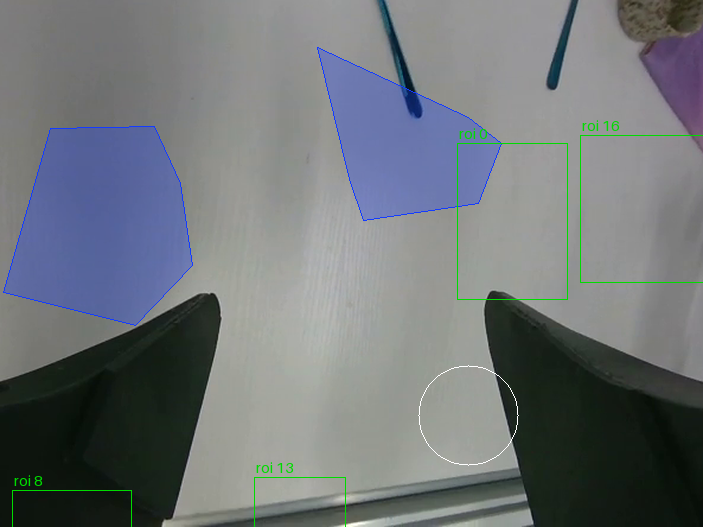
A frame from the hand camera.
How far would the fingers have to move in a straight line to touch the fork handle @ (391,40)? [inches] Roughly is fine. The distance separating the fork handle @ (391,40) from the fingertips is 10 inches.
